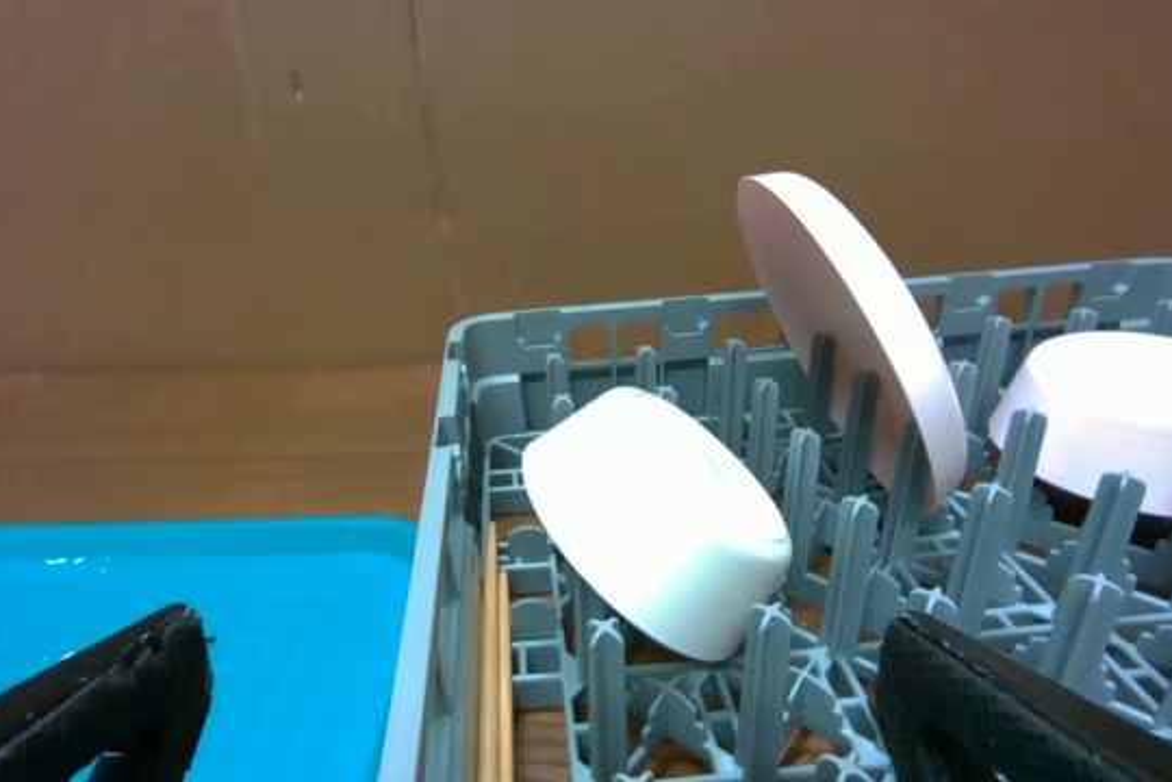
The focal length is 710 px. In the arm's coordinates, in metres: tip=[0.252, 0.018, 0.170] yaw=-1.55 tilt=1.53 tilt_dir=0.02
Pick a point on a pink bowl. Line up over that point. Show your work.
Pink bowl: at (1136, 424)
Going straight down, the gripper lands: below the image
Gap right in the image ~ 0.257 m
Gap up in the image ~ 0.204 m
Image right, in the arm's axes = (cos(yaw), sin(yaw)) = (cos(-1.55), sin(-1.55)) = (0.021, -1.000)
Image up, in the arm's axes = (-sin(yaw), cos(yaw)) = (1.000, 0.021)
Move = gap right * image right + gap up * image up = 0.257 * (0.021, -1.000) + 0.204 * (1.000, 0.021) = (0.209, -0.253) m
Target = tip + move = (0.252, 0.018) + (0.209, -0.253) = (0.461, -0.235) m
Distance to move = sqrt(0.209**2 + (-0.253)**2) = 0.328 m
Lined up to begin with (within 0.02 m)? 0.328 >= 0.02, so no
